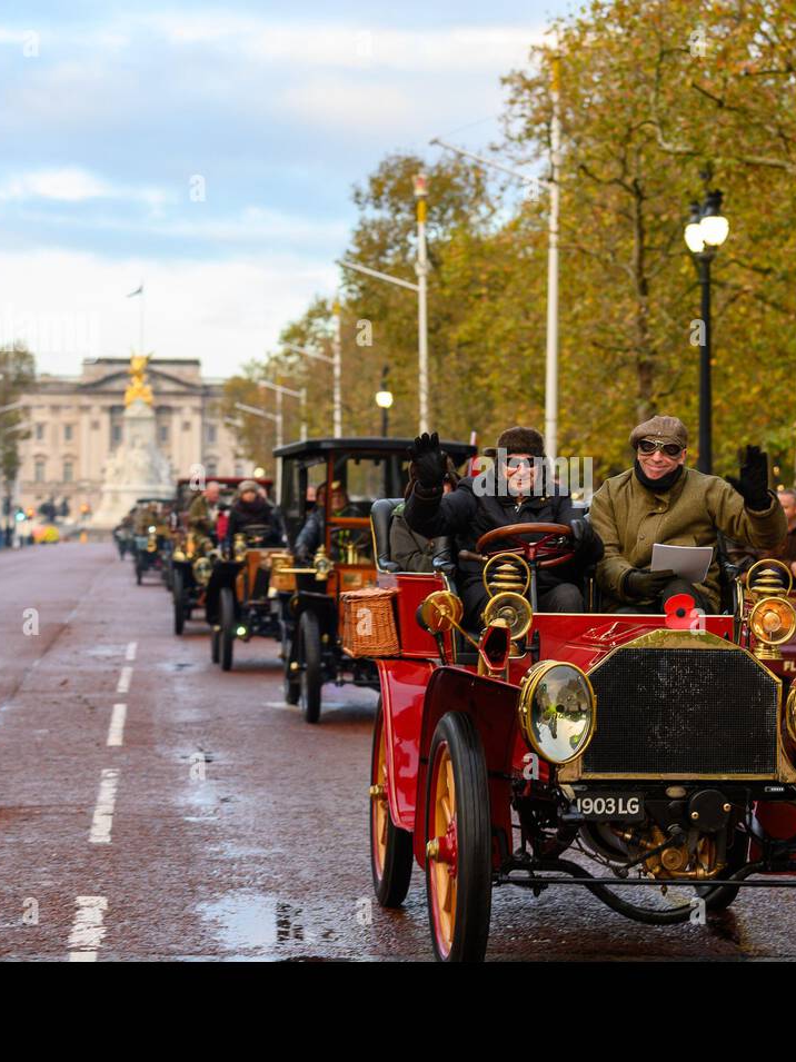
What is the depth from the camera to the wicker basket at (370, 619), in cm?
809.4
